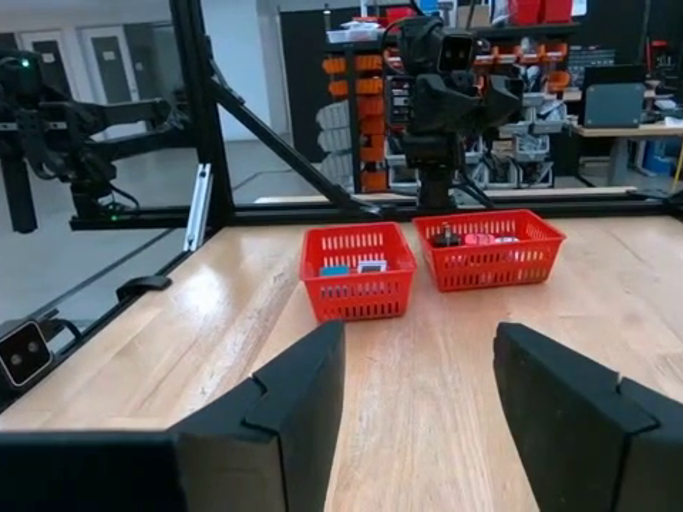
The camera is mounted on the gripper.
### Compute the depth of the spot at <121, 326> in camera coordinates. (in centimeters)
50.3

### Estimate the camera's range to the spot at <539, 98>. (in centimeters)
202.6

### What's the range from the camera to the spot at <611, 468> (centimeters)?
5.8

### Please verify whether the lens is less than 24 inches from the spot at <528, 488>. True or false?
true

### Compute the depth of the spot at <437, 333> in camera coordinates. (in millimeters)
430

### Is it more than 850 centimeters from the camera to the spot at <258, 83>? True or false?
false

